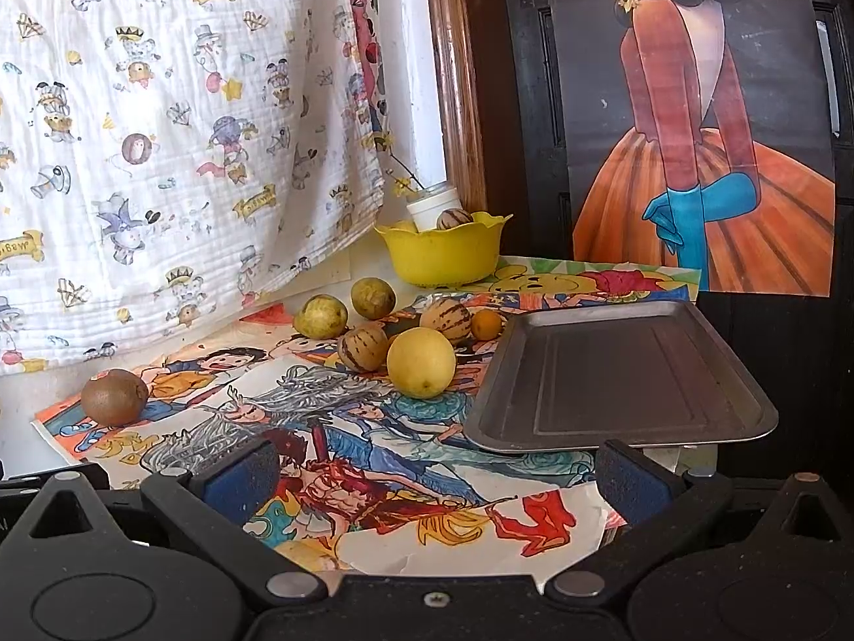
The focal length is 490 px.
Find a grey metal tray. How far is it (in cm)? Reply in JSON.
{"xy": [622, 375], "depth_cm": 37.6}
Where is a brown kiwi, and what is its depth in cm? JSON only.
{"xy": [114, 396], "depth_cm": 34.2}
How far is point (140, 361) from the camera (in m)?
0.479
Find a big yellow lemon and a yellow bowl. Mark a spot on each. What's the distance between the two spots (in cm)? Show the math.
Big yellow lemon: at (420, 362), depth ≈ 36.9 cm
Yellow bowl: at (442, 258), depth ≈ 71.2 cm
Offset across the image ≈ 12.7 cm
Depth offset = 71.2 - 36.9 = 34.3 cm
Distance = √(offset across the image² + depth offset²) = √(12.7² + 34.3²) = 36.6 cm
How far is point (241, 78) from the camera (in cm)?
50.9
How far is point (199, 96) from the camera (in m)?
0.467
